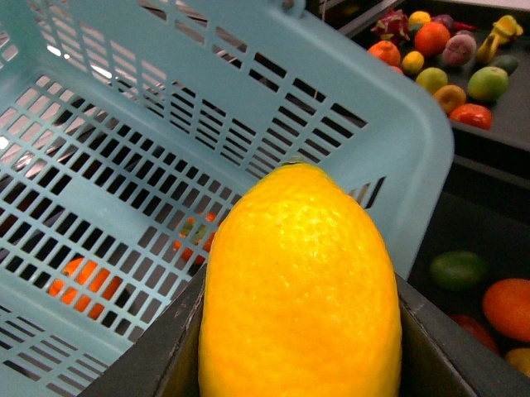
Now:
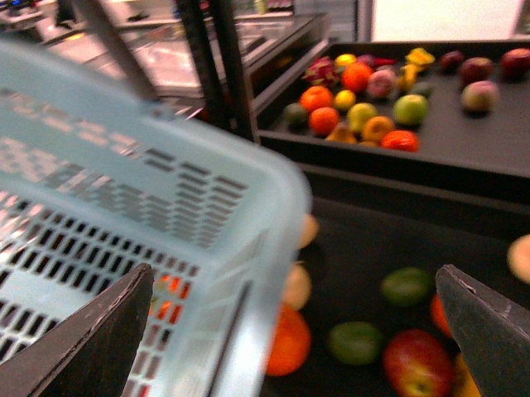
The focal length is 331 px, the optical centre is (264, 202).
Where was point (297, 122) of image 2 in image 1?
hidden
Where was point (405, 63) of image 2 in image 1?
[490, 31]
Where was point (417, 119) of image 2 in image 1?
[494, 95]
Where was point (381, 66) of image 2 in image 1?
[460, 31]
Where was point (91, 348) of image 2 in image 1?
on the gripper
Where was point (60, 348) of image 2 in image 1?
on the gripper
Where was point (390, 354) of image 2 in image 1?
hidden
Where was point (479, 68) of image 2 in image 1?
out of view
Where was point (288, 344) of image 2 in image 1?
hidden
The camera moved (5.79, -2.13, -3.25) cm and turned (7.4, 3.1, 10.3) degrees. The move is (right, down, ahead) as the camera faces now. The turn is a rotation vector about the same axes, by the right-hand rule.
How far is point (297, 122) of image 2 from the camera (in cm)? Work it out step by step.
Match in image 1: hidden, so can't triangulate
Estimated depth ≈ 100.9 cm
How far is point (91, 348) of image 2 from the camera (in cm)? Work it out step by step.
Match in image 1: it moves with the camera, so can't triangulate
Estimated depth ≈ 6.9 cm
